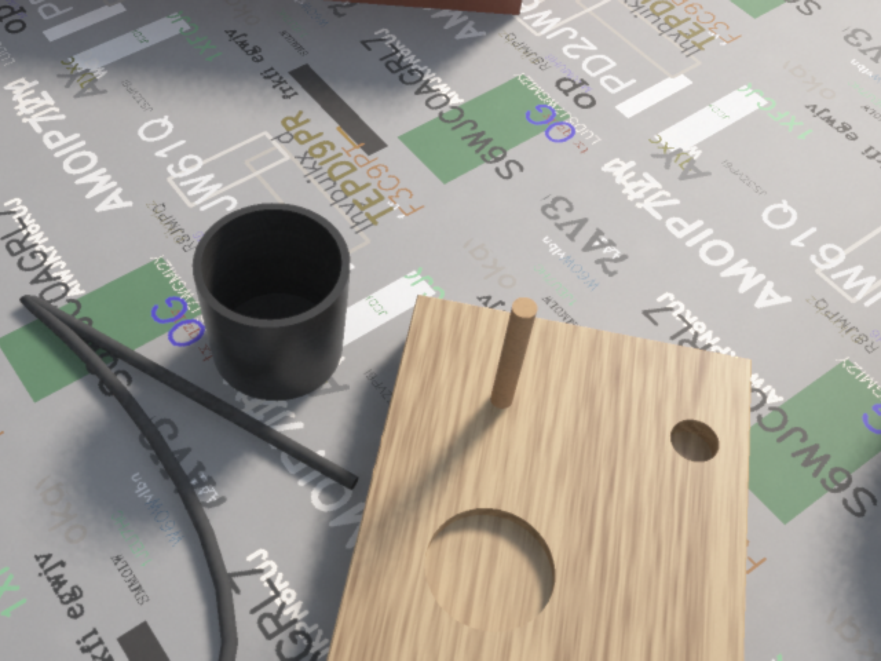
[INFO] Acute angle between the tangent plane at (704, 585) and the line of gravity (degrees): 90 deg
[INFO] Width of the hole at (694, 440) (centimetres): 1.3 cm
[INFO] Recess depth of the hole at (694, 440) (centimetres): 0.7 cm
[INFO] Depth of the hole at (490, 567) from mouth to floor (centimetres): 0.4 cm
